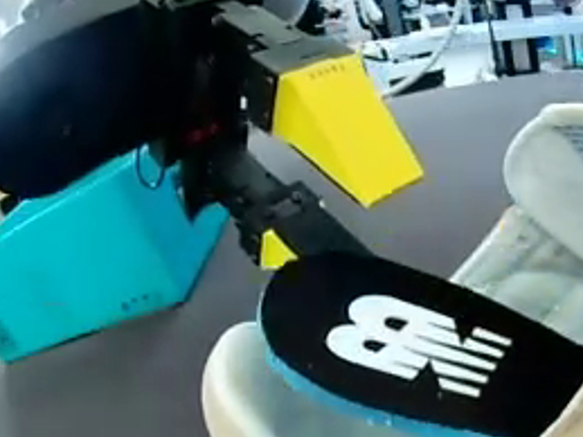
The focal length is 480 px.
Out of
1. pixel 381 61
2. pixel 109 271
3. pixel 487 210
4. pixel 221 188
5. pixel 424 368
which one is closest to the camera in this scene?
pixel 424 368

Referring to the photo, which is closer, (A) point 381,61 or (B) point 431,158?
(B) point 431,158

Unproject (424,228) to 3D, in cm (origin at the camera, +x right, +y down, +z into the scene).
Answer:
(11.5, 0.8, 40.8)

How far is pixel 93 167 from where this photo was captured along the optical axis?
0.184m

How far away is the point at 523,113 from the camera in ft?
2.126

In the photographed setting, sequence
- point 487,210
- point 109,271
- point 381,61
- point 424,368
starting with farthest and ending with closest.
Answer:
point 381,61 > point 109,271 > point 487,210 > point 424,368

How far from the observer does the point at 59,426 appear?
349mm

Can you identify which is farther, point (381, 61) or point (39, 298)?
point (381, 61)

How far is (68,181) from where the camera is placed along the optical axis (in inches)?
7.04

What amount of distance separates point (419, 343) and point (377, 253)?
28.0 centimetres

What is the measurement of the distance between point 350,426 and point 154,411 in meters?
0.233

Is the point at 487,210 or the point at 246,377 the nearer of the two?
the point at 246,377

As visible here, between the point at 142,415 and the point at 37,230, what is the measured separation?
0.225 m

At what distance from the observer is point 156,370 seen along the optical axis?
0.361 metres

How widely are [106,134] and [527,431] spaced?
17.5 cm

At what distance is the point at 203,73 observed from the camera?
0.533 feet

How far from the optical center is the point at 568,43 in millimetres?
4372

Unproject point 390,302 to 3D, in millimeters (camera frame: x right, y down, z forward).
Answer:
(28, 24, 132)

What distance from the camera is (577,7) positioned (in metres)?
4.370

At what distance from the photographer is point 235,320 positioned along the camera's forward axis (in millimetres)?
380

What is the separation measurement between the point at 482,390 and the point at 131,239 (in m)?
0.371

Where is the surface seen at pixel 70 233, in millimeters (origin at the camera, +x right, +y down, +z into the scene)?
(-212, 1, 424)

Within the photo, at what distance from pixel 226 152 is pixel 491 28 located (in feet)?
7.186
